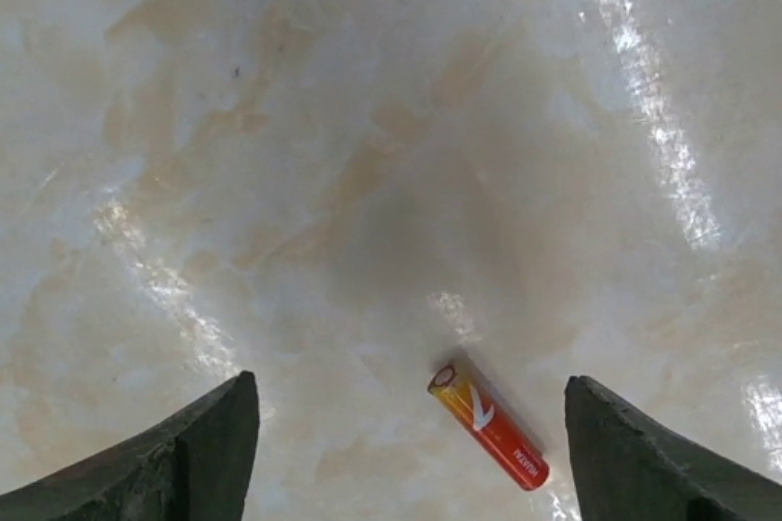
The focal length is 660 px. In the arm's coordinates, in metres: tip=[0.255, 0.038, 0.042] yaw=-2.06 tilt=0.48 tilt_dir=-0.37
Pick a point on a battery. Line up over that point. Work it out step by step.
Battery: at (474, 408)
Spot straight below the gripper: (419, 331)
Gap right in the image ≈ 0.016 m
Gap up in the image ≈ -0.019 m
Image right, in the arm's axes = (cos(yaw), sin(yaw)) = (cos(-2.06), sin(-2.06)) = (-0.470, -0.883)
Image up, in the arm's axes = (-sin(yaw), cos(yaw)) = (0.883, -0.470)
Move = gap right × image right + gap up × image up = 0.016 × (-0.470, -0.883) + (-0.019) × (0.883, -0.470) = (-0.024, -0.005) m
Target = tip + move = (0.255, 0.038) + (-0.024, -0.005) = (0.231, 0.033) m
Length of the move = √((-0.024)² + (-0.005)²) = 0.025 m
Lined up to begin with (within 0.02 m)? 0.025 ≥ 0.02, so no
